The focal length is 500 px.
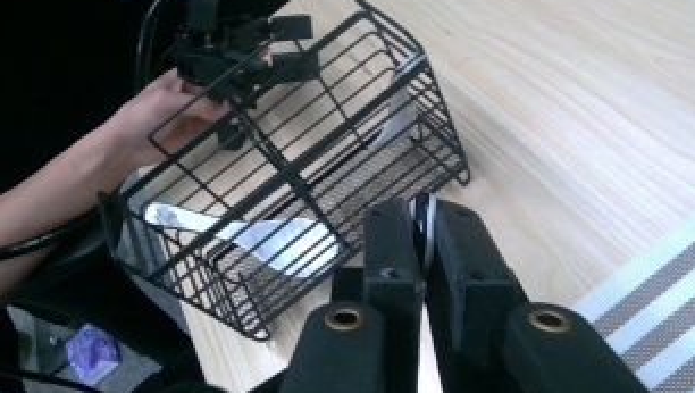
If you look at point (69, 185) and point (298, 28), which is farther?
point (298, 28)

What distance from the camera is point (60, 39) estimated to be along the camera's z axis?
3.225 ft

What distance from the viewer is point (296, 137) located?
18.96 inches

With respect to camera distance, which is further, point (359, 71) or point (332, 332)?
point (359, 71)

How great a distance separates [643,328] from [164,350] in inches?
23.06

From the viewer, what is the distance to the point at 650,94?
1.136 feet

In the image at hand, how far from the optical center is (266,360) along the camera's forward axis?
368 mm

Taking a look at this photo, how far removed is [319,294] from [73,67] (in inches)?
36.25

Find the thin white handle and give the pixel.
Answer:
(425, 232)

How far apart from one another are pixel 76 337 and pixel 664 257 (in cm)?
141.8

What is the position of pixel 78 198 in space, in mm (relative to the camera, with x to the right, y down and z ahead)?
(-245, 2, 460)

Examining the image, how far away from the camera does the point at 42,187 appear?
449 mm

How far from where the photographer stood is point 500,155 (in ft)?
1.224

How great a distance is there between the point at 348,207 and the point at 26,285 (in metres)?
0.328

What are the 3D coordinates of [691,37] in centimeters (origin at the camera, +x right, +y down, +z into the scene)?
(25.6, -11.8, 35.5)

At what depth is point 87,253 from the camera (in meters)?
0.469

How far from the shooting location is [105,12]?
37.69 inches

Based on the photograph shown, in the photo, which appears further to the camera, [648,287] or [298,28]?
[298,28]
